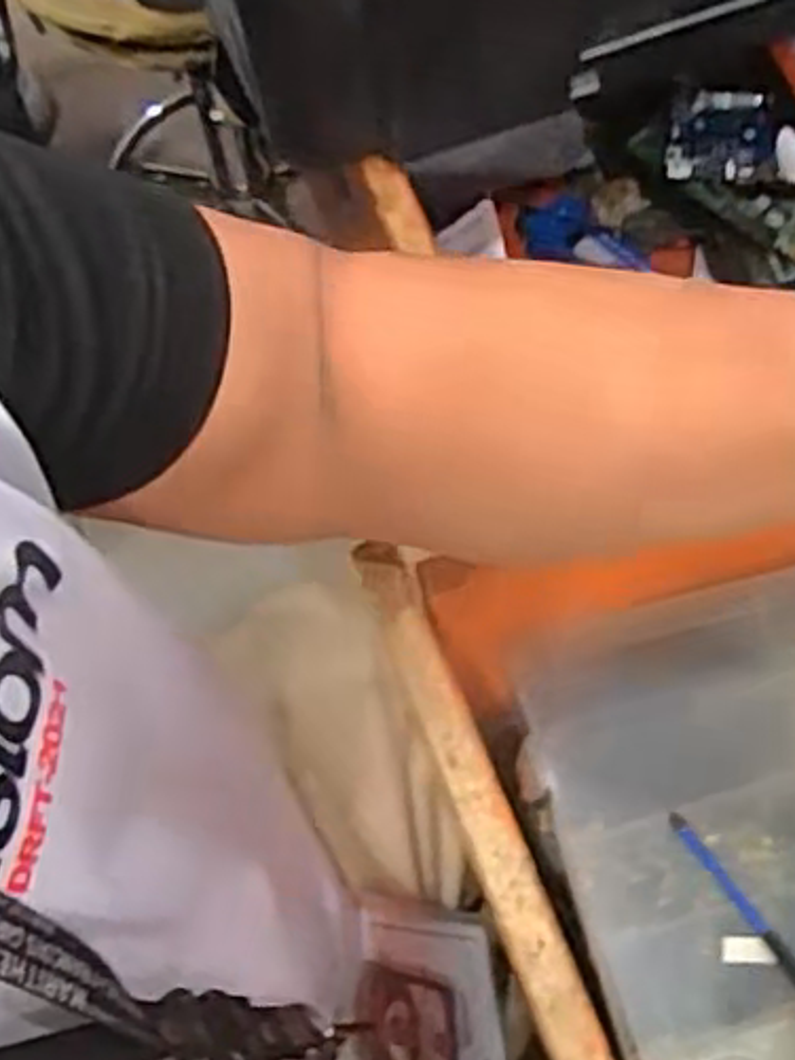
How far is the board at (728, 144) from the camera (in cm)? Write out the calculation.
Opposite edges: (665, 132), (779, 132)
Real size ≈ 5.8 cm
Size in pixels = 779 − 665 = 114 px
Focal length ≈ 1220 px
Distance from the camera = focal length × real size ÷ size in pixels = 1220 × 5.8 ÷ 114 = 62.1 cm
